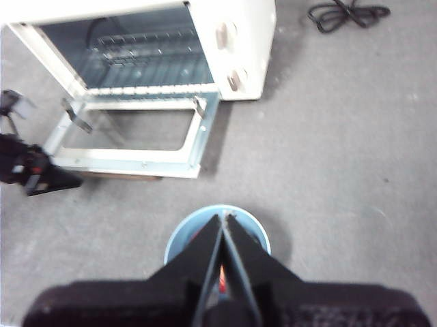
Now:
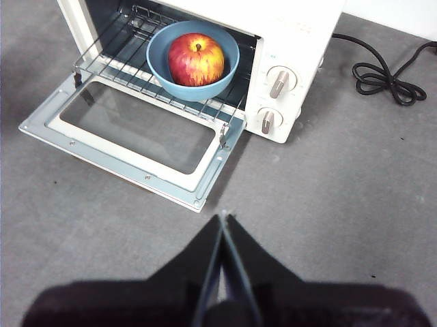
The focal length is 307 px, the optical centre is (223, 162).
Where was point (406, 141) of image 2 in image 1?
[382, 54]
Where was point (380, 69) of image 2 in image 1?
[333, 5]
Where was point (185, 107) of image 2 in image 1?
[164, 100]
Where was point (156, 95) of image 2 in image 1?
[139, 100]
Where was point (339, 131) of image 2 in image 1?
[313, 71]
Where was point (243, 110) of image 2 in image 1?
[213, 82]
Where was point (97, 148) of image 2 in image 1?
[98, 158]
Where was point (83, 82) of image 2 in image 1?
[76, 113]
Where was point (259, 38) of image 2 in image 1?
[187, 4]
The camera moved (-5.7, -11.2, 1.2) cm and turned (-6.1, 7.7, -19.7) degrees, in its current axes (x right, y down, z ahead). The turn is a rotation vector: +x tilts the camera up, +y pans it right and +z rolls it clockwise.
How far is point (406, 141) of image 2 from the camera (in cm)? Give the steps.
Match in image 1: (382, 54)
Lens distortion: small
Without the rotation = (382, 54) rotated by (6.1, -7.7, 19.7) degrees = (369, 77)
Shift in y = 77 − 141 = -64 px
Pixels from centre = 77 − 162 = -85 px
Depth = (focal length × move down − pixels from centre × move ahead) / shift = (307 × (-11.2) − (-85) × 1.2) / (-64) = (-3438.4 − (-102)) / (-64) = -3336.4 / (-64) = 52.1 cm
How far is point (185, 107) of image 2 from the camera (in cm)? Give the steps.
Match in image 1: (164, 100)
Lens distortion: small
Without the rotation = (164, 100) rotated by (6.1, -7.7, 19.7) degrees = (150, 38)
Shift in y = 38 − 107 = -69 px
Pixels from centre = 38 − 162 = -124 px
Depth = (focal length × move down − pixels from centre × move ahead) / shift = (307 × (-11.2) − (-124) × 1.2) / (-69) = (-3438.4 − (-148.8)) / (-69) = -3289.6 / (-69) = 47.7 cm
